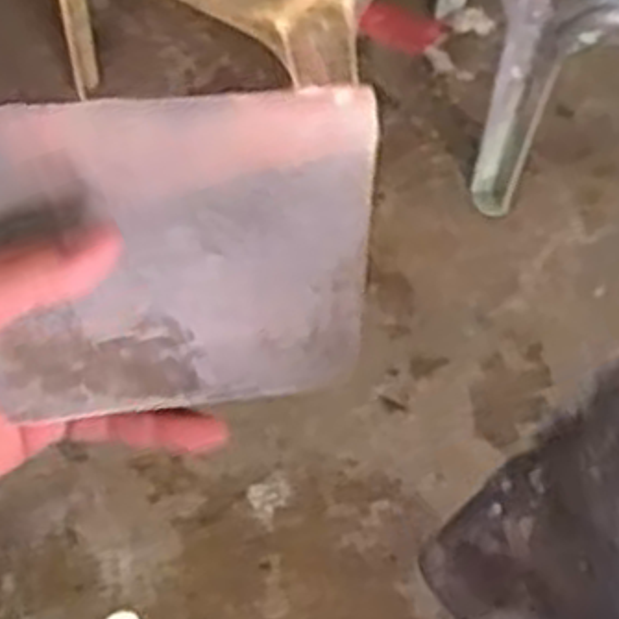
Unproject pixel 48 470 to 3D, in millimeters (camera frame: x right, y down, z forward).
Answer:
(-303, 185, 1568)

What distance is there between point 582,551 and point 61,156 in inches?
7.76

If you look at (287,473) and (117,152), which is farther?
(287,473)

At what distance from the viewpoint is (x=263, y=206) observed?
42.9 centimetres

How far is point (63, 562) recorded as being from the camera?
155.5 centimetres

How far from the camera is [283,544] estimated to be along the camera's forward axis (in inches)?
61.01

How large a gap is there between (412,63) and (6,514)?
2.538ft

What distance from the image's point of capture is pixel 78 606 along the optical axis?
1.543 meters

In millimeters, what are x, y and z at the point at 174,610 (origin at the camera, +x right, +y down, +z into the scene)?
(-152, 339, 1537)

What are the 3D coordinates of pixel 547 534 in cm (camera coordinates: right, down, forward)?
(6.8, 6.4, 38.3)

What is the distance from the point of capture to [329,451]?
1581mm

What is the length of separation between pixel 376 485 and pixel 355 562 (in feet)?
0.305

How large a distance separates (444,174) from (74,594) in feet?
2.235

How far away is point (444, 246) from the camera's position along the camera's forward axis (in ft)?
5.564

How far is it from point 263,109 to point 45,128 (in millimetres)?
70

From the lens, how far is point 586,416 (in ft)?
1.311

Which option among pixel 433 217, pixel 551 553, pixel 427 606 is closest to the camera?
pixel 551 553

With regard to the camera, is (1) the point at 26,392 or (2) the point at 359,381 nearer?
(1) the point at 26,392

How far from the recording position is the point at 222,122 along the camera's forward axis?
425 mm

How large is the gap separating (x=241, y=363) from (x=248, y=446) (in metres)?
1.150

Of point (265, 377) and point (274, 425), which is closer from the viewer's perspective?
point (265, 377)

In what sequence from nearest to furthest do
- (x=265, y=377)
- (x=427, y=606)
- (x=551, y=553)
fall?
(x=551, y=553), (x=265, y=377), (x=427, y=606)

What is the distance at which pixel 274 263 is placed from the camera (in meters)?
0.429
